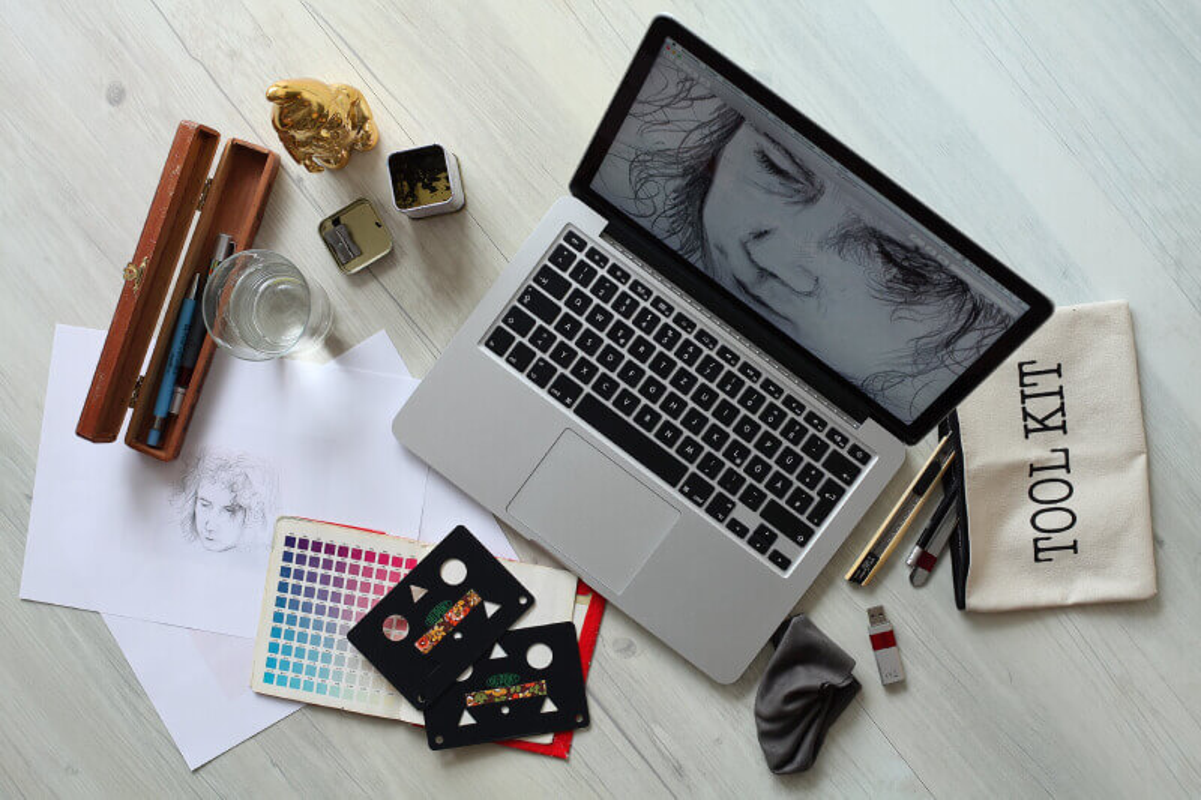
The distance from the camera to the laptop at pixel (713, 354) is 884mm.
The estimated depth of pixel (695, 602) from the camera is 895mm.
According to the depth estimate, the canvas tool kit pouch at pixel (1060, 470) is 905mm from the camera.
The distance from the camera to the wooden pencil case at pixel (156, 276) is 901mm.
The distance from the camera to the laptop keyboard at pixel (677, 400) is 886mm.
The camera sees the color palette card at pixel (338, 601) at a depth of 942mm.
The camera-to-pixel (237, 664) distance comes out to 940mm.
